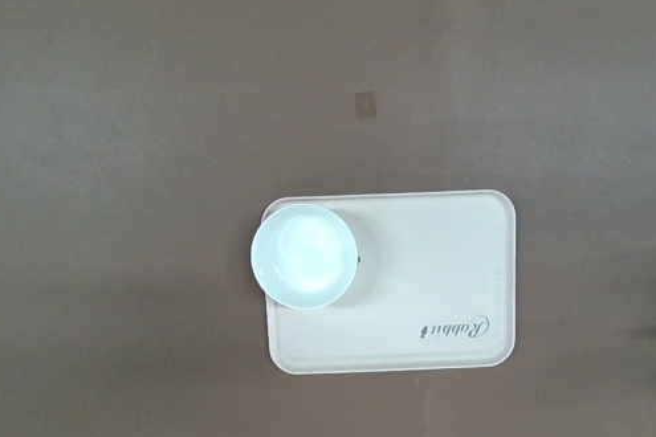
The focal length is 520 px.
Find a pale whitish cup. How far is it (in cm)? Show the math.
Pixel: (305, 256)
Opposite edges: (251, 256), (357, 256)
Span in pixels = 357 - 251 = 106 px
Actual span ~ 11.9 cm
Distance from the camera = focal length * actual span / span in pixels = 520 * 11.9 / 106 = 58.4 cm
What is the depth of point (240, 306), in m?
0.64
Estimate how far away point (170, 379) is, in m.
0.65
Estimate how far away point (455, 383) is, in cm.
65.3
